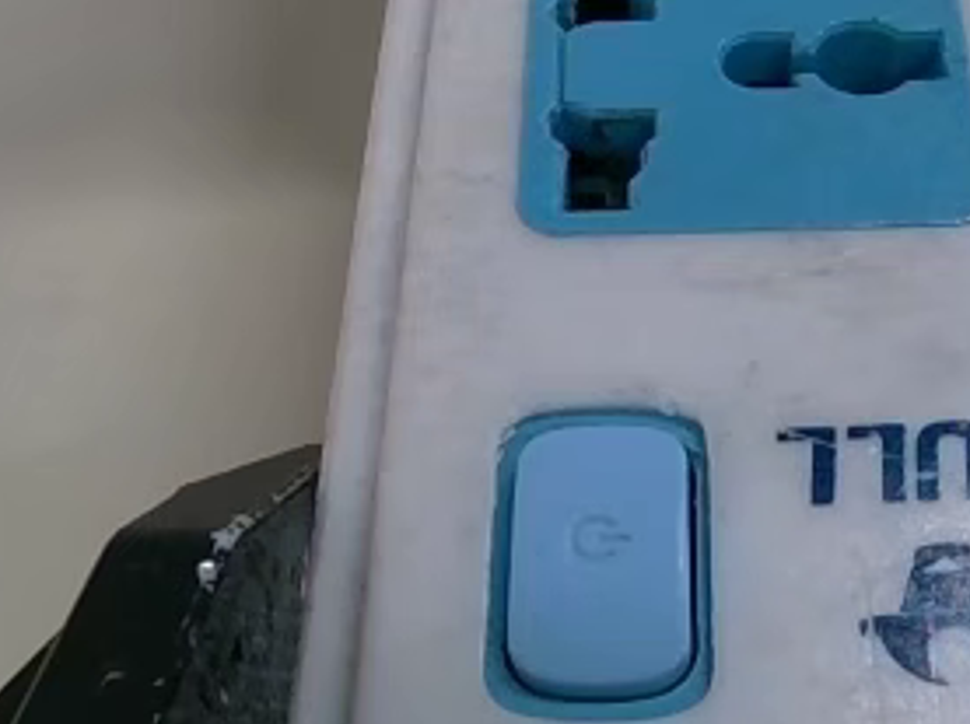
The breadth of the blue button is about 0.011 metres.
